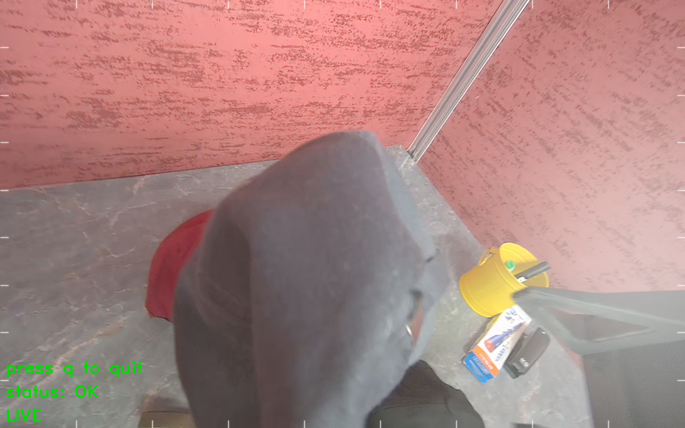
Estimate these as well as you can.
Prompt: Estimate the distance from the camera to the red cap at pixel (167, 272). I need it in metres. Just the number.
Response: 0.352

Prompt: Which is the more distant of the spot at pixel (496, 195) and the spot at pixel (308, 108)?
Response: spot at pixel (496, 195)

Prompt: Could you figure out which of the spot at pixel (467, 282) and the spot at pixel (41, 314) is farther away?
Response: spot at pixel (467, 282)

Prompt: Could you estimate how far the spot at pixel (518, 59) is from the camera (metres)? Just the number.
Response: 0.676

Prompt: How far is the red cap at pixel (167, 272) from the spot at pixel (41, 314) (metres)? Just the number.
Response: 0.165

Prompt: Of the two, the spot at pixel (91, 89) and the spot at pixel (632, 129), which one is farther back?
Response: spot at pixel (632, 129)

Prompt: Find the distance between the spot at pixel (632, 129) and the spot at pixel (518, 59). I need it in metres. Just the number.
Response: 0.245

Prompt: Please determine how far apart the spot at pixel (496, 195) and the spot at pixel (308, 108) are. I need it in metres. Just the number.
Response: 0.501

